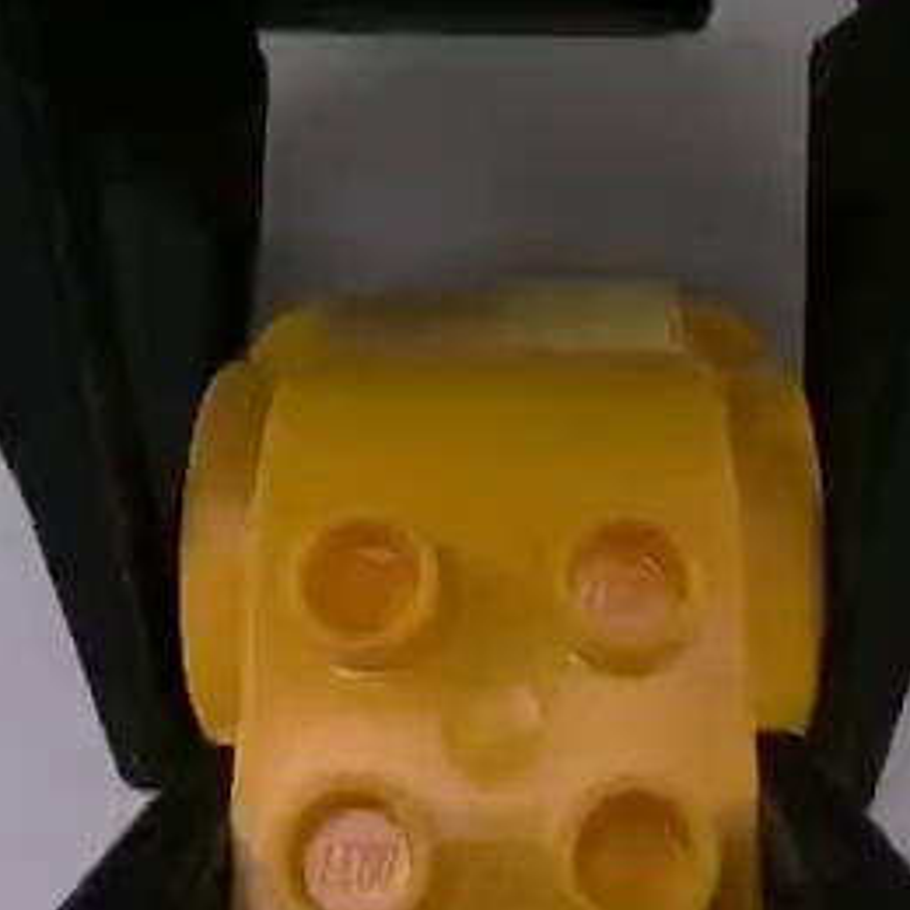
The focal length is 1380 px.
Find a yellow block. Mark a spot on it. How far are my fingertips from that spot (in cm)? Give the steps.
Where the fingertips would meet: pixel (511, 820), depth ≈ 9.5 cm
Yellow block: pixel (502, 530), depth ≈ 9.1 cm
Ahead = object depth - fingertip depth = 9.1 - 9.5 = -0.4 cm
Right of the fingertips ≈ -0.1 cm
Down from the fingertips ≈ -2.1 cm
Straight-line distance = √(ahead² + right² + down²) = √((-0.4)² + (-0.1)² + (-2.1)²) = 2.1 cm
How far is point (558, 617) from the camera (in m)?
0.088
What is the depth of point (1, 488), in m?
0.150
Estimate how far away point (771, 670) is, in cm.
9.6
